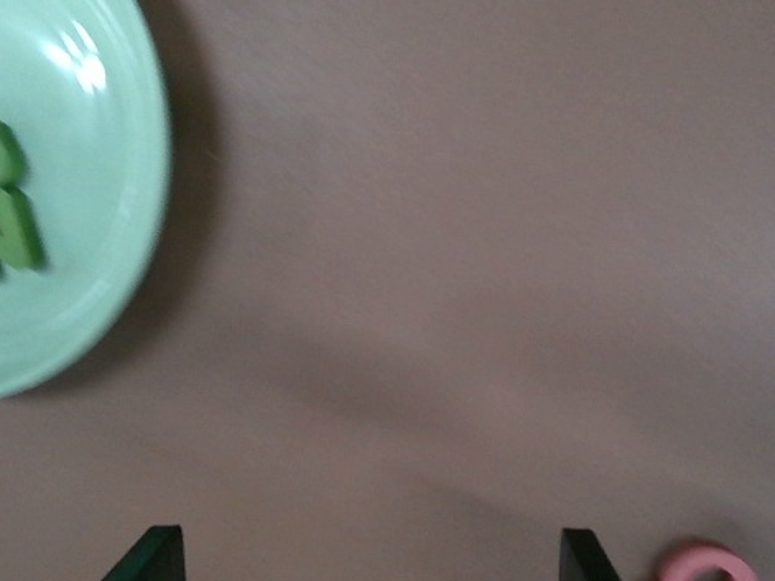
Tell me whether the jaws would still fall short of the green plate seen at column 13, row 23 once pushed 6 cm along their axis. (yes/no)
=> Yes
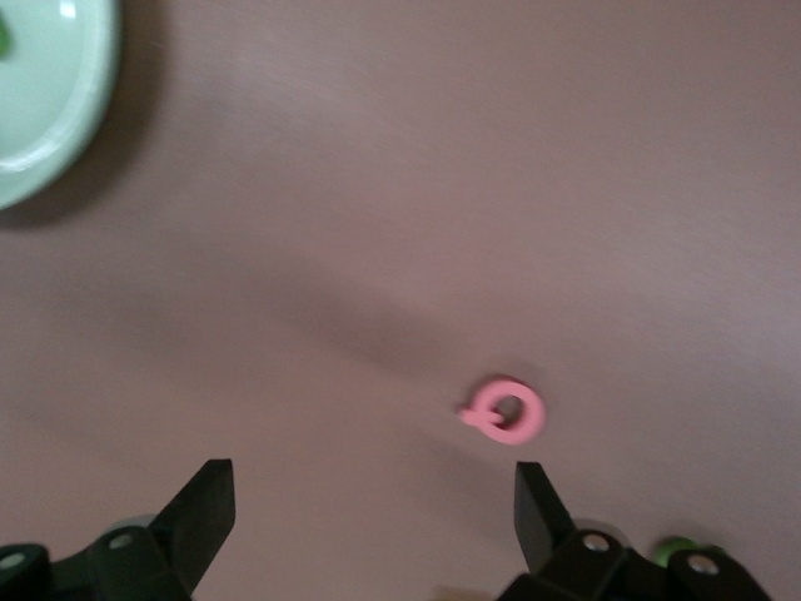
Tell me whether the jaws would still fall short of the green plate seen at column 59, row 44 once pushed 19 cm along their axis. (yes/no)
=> No
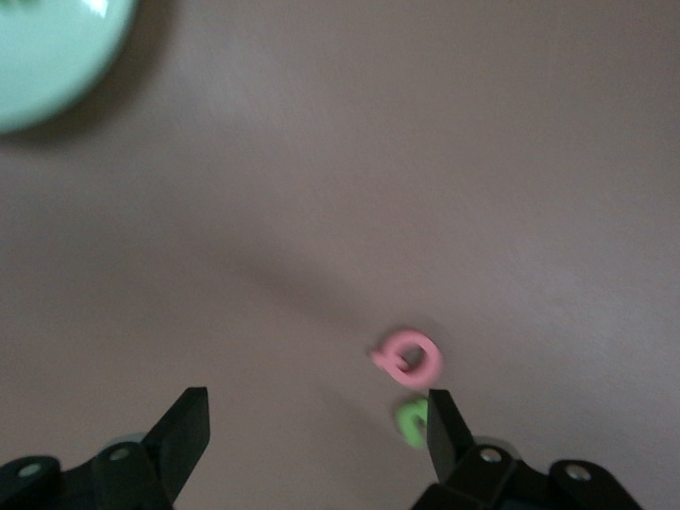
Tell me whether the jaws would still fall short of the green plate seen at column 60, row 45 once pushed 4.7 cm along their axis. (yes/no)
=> Yes
